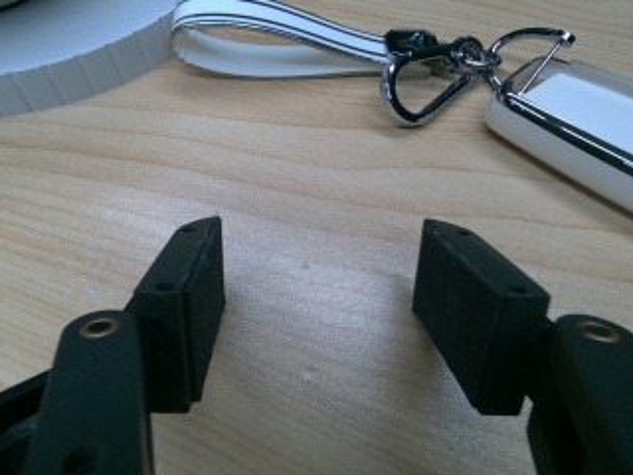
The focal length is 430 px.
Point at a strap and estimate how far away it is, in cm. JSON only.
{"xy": [335, 50], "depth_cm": 13.9}
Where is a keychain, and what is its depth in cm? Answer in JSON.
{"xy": [600, 125], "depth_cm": 12.1}
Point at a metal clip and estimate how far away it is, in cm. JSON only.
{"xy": [459, 56], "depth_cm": 14.2}
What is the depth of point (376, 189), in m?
0.126
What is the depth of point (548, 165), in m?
0.126
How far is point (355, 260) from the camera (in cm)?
11.5
